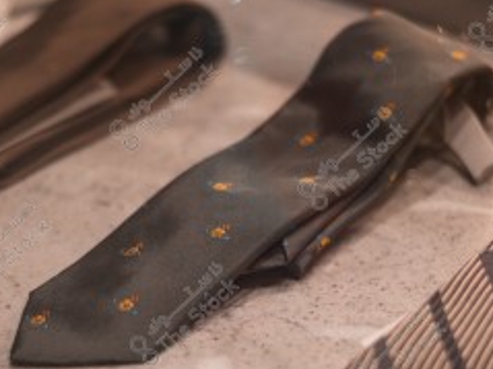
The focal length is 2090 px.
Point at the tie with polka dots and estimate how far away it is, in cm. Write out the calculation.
Location: (265, 196)
Endpoints: (17, 361), (471, 56)
Span in the image = √((471 - 17)² + (361 - 56)²) = 547 px
True span ≈ 30.4 cm
Distance from the camera = focal length × true span / span in the image = 2090 × 30.4 / 547 = 116.2 cm
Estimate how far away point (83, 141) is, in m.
1.286
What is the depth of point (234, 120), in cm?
129.2
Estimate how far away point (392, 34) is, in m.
1.247
